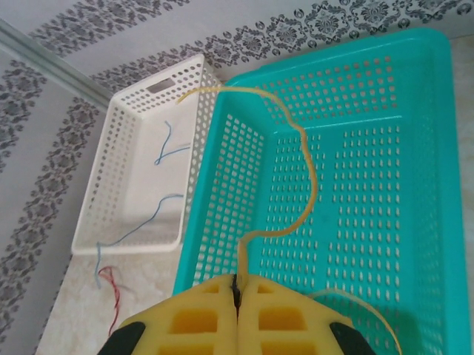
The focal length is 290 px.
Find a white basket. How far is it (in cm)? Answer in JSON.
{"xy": [127, 186], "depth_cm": 61.2}
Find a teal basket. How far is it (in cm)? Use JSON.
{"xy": [381, 239], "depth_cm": 32.5}
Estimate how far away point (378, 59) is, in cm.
30.8
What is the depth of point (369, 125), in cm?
37.8
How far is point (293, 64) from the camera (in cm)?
35.0
